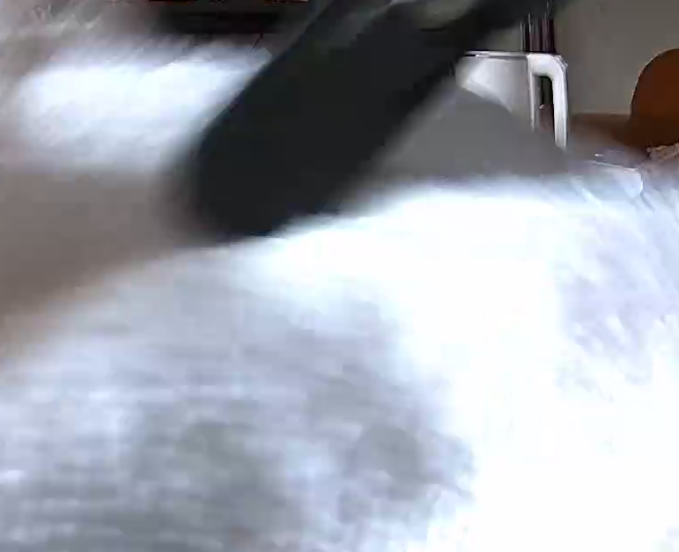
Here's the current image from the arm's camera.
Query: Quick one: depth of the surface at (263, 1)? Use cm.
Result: 274.2 cm.
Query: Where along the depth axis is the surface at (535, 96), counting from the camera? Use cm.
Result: That's 104.2 cm.
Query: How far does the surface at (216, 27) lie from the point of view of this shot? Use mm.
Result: Depth: 2645 mm.
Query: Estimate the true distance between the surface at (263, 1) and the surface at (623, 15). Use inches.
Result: Somewhere around 112.1 in.
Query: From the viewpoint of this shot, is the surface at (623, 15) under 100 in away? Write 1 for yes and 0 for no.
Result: 0
